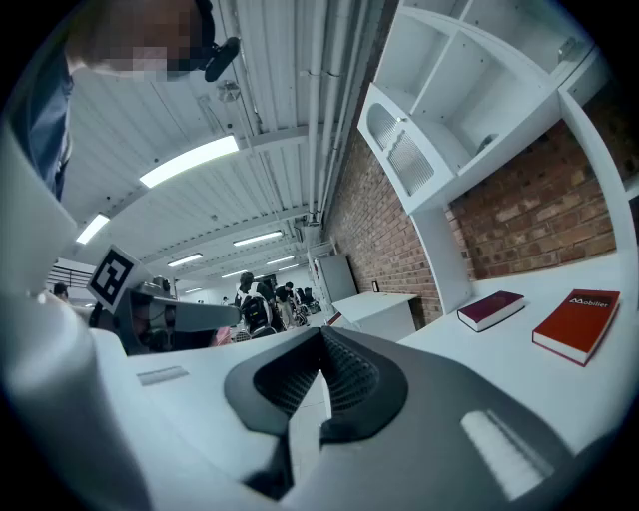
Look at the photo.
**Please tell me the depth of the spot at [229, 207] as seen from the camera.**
2.516 meters

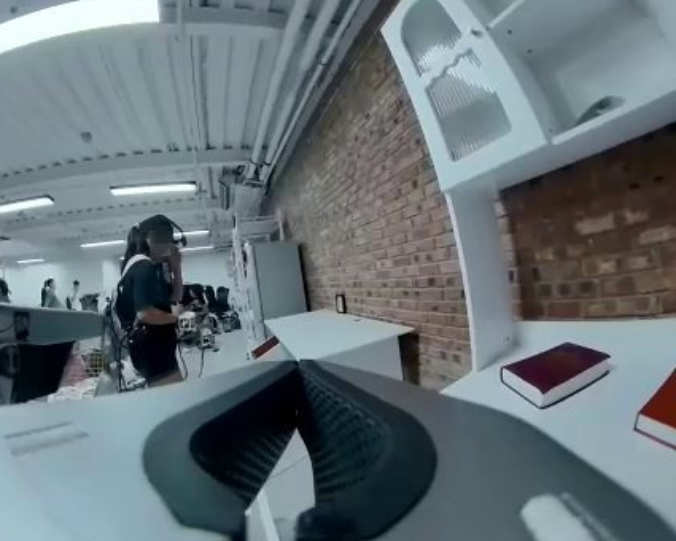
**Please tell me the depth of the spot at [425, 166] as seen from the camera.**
1.008 meters

